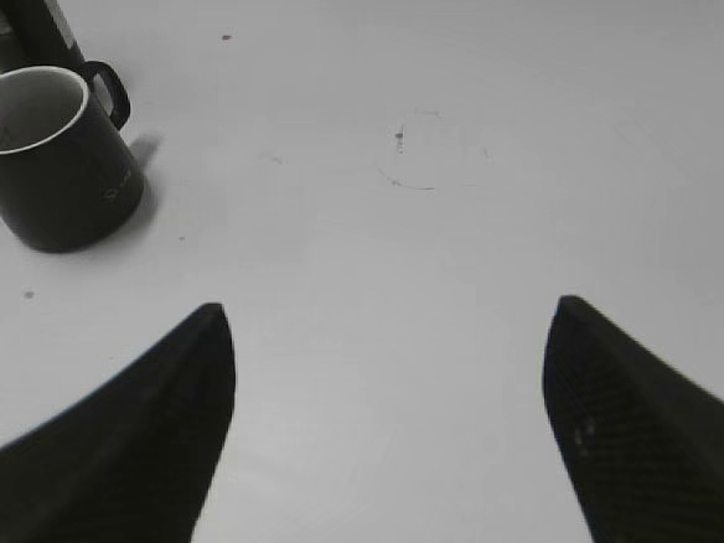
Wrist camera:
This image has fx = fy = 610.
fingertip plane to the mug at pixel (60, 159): 9.4 in
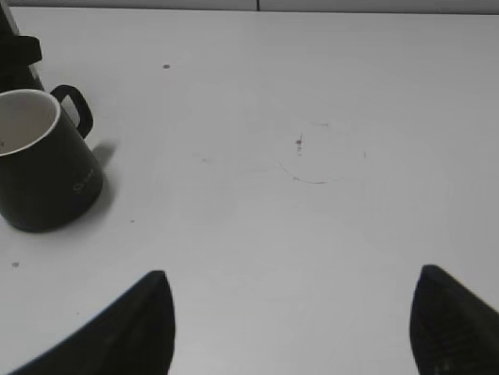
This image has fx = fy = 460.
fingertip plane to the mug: 9.4 in
